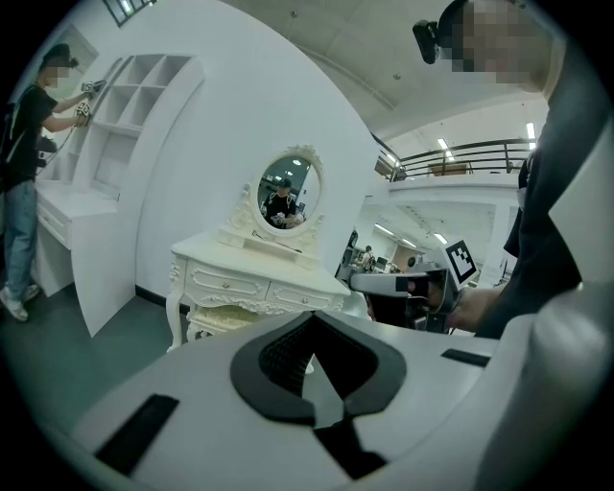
Q1. Give me the depth of pixel <215, 292>. Measure in cm. Roughly is fine.
A1. 59

Q2. Estimate depth: pixel <353, 143>. Measure in cm. Roughly is fine.
A2. 113

Q3. which one is more distant the table seen at <251, 266> or pixel <244, 179>
If it isn't there, say can't see it.
A3. pixel <244, 179>

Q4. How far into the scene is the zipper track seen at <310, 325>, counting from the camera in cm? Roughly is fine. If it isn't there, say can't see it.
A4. can't see it

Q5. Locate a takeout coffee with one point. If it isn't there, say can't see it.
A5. can't see it

